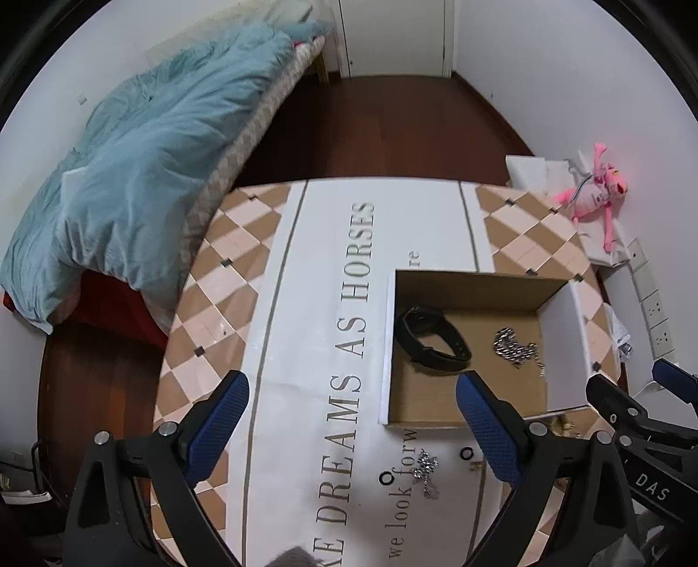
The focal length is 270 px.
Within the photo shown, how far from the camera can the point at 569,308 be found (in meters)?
0.187

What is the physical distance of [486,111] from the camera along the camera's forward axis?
1.268 m

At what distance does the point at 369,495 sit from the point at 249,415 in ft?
0.460

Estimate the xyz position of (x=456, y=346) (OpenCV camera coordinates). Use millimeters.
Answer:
(102, 49, 239)

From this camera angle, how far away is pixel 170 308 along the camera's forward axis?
35.4 cm

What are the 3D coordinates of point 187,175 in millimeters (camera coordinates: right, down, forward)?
(-270, -200, 353)

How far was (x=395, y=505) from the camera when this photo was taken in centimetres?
18.6

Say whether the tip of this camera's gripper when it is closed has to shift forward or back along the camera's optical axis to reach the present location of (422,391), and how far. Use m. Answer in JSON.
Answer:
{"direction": "forward", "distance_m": 0.101}

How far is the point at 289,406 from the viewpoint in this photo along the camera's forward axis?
23.9 cm

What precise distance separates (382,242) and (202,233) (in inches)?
12.91

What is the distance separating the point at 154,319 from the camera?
1.253 ft

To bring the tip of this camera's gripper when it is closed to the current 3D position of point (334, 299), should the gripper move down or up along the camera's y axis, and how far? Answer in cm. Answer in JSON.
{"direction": "up", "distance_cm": 3.1}

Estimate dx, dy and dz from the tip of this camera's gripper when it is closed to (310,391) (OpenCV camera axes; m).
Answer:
(-0.037, 0.056, 0.113)

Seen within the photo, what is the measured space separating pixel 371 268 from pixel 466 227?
0.138 meters

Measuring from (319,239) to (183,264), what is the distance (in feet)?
0.774

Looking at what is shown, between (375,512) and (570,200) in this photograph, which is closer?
(375,512)

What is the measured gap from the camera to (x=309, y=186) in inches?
14.68

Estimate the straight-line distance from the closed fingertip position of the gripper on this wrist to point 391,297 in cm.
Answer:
8.3

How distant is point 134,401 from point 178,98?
0.996 meters

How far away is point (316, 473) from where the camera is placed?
20.7 cm

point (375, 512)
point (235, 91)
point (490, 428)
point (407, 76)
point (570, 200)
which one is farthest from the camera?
point (407, 76)

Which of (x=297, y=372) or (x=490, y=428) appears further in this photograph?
(x=297, y=372)

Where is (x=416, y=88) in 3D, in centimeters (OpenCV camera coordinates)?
(48.7, -152.5, 148.8)

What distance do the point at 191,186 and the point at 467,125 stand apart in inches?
58.77

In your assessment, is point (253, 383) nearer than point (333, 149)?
Yes

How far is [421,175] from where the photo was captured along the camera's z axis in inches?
40.03

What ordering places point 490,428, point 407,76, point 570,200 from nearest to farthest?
point 490,428, point 570,200, point 407,76
